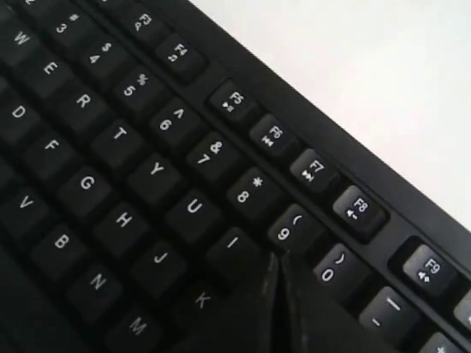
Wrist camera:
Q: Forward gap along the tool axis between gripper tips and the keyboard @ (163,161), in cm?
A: 3.9 cm.
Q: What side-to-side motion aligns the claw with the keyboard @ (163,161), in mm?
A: Left 39 mm.
